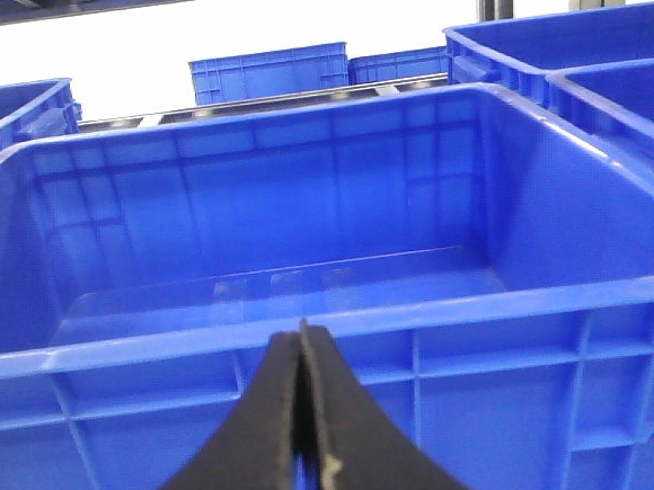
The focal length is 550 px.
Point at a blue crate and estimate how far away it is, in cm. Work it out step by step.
Location: (311, 68)
Edge pixels: (193, 83), (346, 64)
Span in pixels = √((346 − 193)² + (83 − 64)²) = 154 px
Real span ≈ 41.8 cm
Distance from the camera = focal length × real span ÷ span in pixels = 550 × 41.8 ÷ 154 = 149.3 cm
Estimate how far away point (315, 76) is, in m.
1.51
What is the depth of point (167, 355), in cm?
20.7
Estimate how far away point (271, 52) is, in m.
1.49
